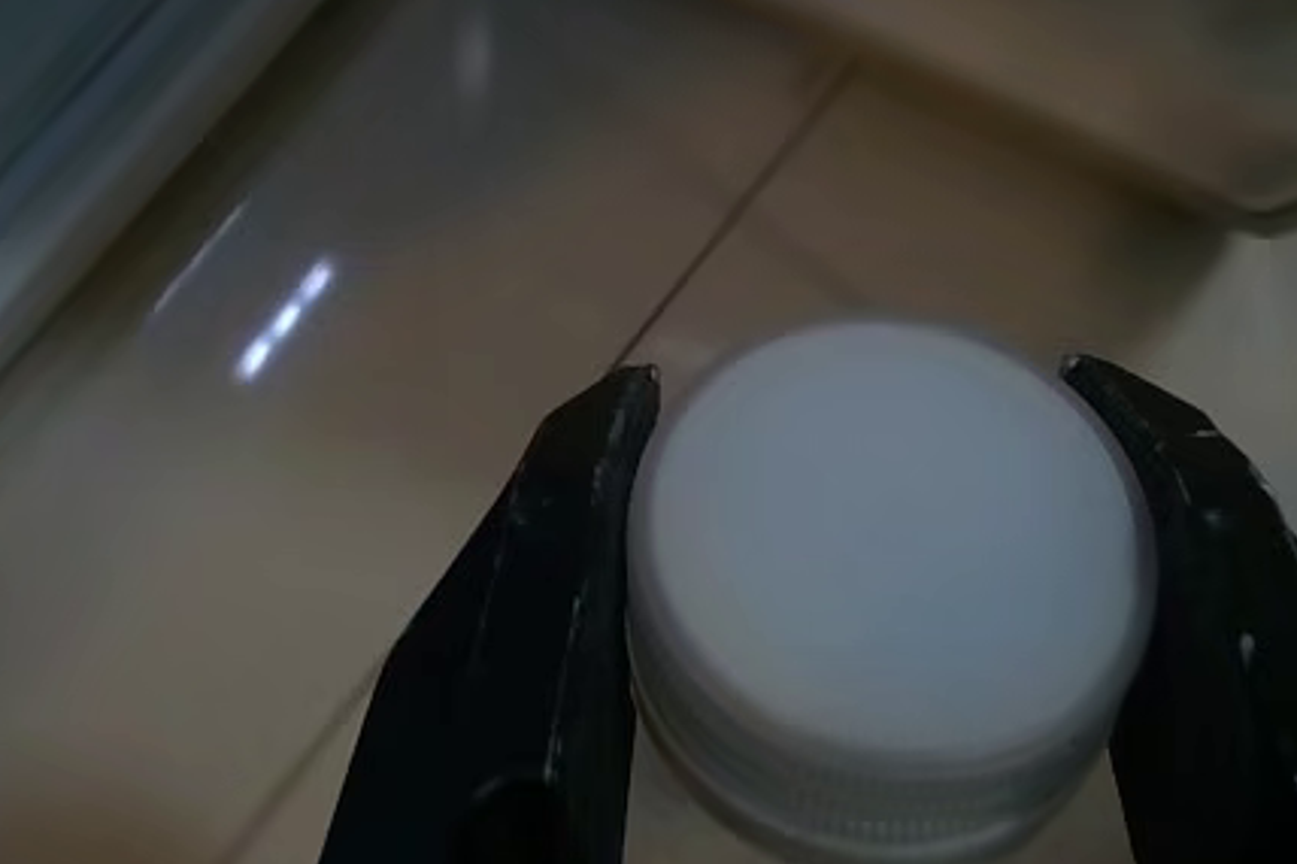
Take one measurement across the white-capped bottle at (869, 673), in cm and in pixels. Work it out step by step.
Actual size ≈ 3.1 cm
Endpoints: (634, 662), (1124, 685)
Apparent size = √((1124 - 634)² + (685 - 662)²) = 491 px
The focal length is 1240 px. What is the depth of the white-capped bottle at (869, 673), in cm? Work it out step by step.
Distance = focal length · actual size / apparent size = 1240 · 3.1 / 491 = 7.8 cm
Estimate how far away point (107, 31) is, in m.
0.530
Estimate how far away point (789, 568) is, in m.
0.078
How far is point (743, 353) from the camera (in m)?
0.091
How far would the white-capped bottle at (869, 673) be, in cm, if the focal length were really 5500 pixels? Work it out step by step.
Distance = focal length · actual size / apparent size = 5500 · 3.1 / 491 = 34.7 cm
